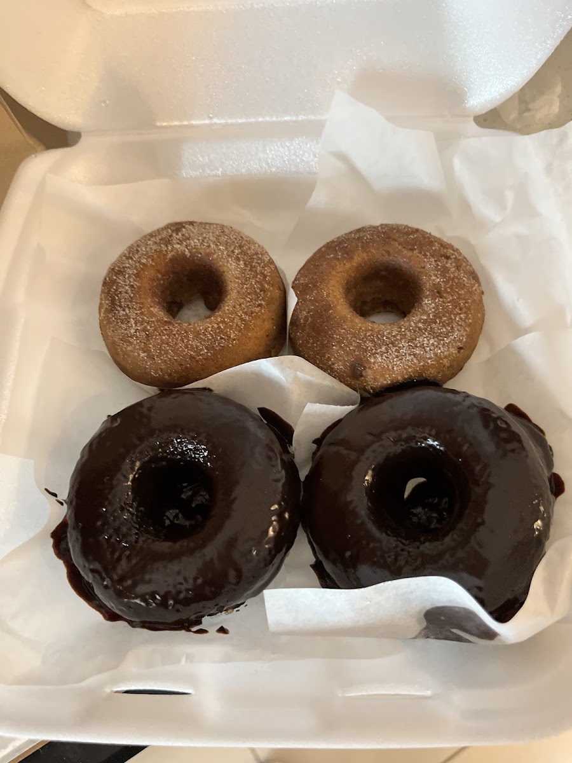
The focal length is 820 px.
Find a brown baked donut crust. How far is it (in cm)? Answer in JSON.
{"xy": [393, 288], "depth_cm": 34.9}
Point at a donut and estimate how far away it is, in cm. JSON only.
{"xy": [433, 496], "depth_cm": 29.8}
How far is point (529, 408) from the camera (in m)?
0.315
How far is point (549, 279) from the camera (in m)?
0.325
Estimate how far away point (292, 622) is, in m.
0.269
